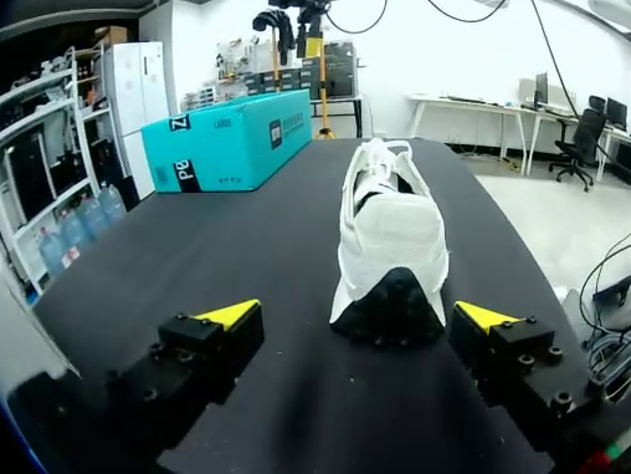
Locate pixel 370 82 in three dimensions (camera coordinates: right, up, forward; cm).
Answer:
(60.3, 181.4, 264.7)

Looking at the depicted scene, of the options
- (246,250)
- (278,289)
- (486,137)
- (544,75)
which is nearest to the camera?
(278,289)

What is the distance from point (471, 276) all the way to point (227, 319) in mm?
227

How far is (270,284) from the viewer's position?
0.844 ft

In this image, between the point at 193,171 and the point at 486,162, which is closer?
the point at 193,171

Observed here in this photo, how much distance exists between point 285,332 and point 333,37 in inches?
127.91

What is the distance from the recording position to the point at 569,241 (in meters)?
1.222

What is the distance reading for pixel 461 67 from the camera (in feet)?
7.367

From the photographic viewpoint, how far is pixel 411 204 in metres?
0.130

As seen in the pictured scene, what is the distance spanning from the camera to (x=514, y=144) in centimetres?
260.0

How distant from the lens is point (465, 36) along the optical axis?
1.991 m

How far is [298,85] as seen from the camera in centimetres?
251.3

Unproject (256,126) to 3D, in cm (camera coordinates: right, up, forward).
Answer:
(-11.2, 19.5, 43.5)

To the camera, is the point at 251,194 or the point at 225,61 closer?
the point at 251,194

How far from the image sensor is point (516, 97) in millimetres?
2226

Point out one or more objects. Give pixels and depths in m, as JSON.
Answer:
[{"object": "shoe", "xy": [388, 234], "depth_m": 0.140}]

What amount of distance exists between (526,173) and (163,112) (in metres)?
4.532

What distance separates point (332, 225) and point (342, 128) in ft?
10.102
